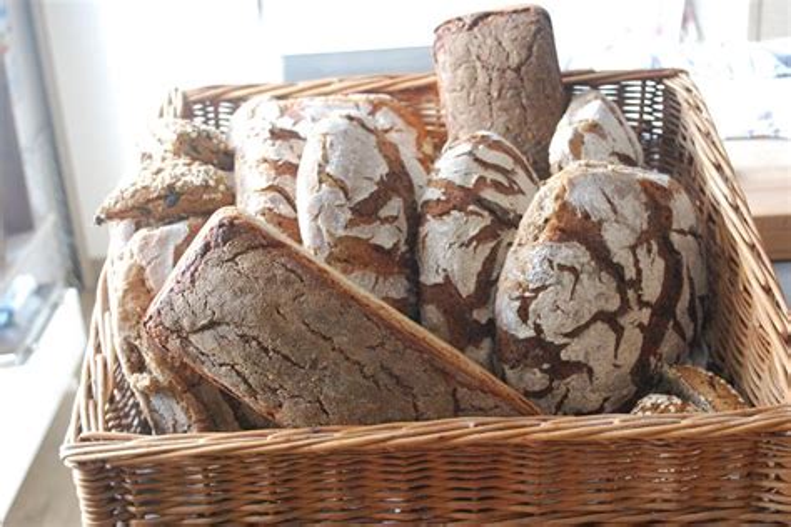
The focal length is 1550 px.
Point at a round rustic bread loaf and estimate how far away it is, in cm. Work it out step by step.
Pixel: (599, 289)
Endpoints: (549, 409), (646, 172)
Size in pixels = sqrt((646 - 549)**2 + (409 - 172)**2) = 256 px
Physical size ~ 19.0 cm
Distance from the camera = focal length * physical size / size in pixels = 1550 * 19.0 / 256 = 115.0 cm
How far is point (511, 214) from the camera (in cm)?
119.7
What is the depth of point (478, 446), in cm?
101.1
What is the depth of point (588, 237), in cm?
114.6
